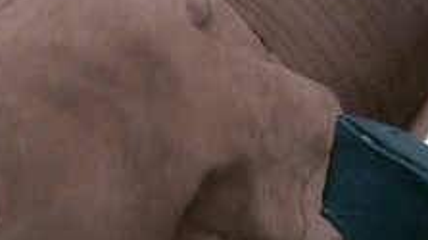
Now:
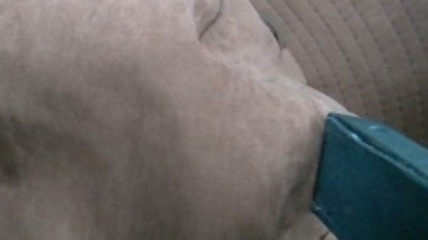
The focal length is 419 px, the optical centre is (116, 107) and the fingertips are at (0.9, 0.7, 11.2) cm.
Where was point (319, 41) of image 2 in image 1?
[300, 45]
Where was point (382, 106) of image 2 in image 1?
[359, 94]
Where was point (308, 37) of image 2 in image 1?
[290, 42]
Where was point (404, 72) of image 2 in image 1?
[372, 63]
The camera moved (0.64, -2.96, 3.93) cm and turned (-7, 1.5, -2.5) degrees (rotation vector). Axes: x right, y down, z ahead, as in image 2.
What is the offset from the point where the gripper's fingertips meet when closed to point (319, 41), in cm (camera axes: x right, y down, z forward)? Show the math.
In image 1: (300, 45)
Lens distortion: small
With the camera's turn undone = (300, 45) rotated by (7, -1.5, 2.5) degrees = (295, 1)
Disparity in y = 1 - 41 = -40 px
Pixels from centre = 1 - 107 = -106 px
Depth = (focal length * move down - pixels from centre * move ahead) / disparity = (419 * (-2.96) - (-106) * 3.93) / (-40) = (-1240.24 - (-416.58)) / (-40) = -823.66 / (-40) = 20.6 cm
Right of the camera = (x - centre x) * depth / focal length = (319 - 116) * 20.6 / 419 = 10.0 cm
Down from the camera = (y - centre y) * depth / focal length = (41 - 107) * 20.6 / 419 = -3.2 cm
Offset = (right, down, depth) - fingertips = (10.0, -3.2, 20.6) - (0.9, 0.7, 11.2) = (9.1, -3.9, 9.4) cm
Between the fingers? no
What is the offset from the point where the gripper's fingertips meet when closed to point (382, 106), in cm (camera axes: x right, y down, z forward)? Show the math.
In image 1: (359, 94)
Lens distortion: small
With the camera's turn undone = (359, 94) rotated by (7, -1.5, 2.5) degrees = (348, 53)
Disparity in y = 53 - 106 = -53 px
Pixels from centre = 53 - 107 = -54 px
Depth = (focal length * move down - pixels from centre * move ahead) / disparity = (419 * (-2.96) - (-54) * 3.93) / (-53) = (-1240.24 - (-212.22)) / (-53) = -1028.02 / (-53) = 19.4 cm
Right of the camera ~ 12.5 cm
Down from the camera ~ 0.0 cm
Offset = (right, down, depth) - fingertips = (12.5, 0.0, 19.4) - (0.9, 0.7, 11.2) = (11.6, -0.7, 8.2) cm
Between the fingers? no
